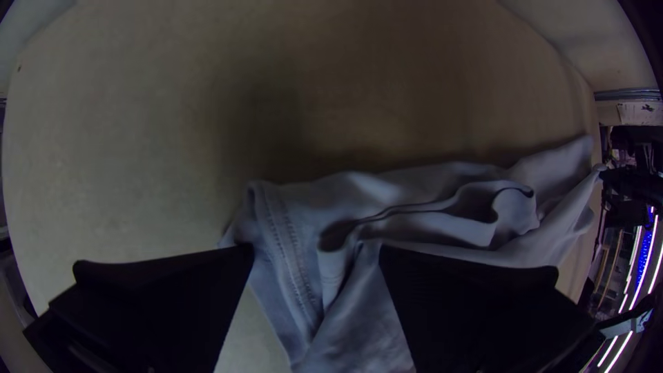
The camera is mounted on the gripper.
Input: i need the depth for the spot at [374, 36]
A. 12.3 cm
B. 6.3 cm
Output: A
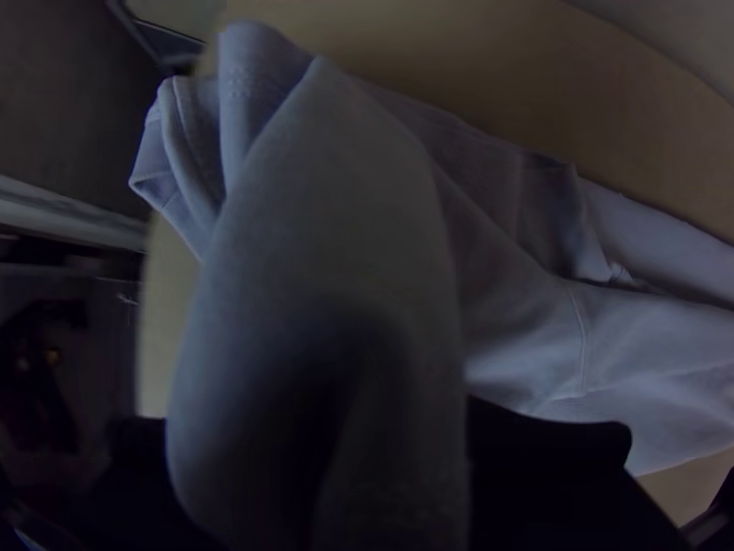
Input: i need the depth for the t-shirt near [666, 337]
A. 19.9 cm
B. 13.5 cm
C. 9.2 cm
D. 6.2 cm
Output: B
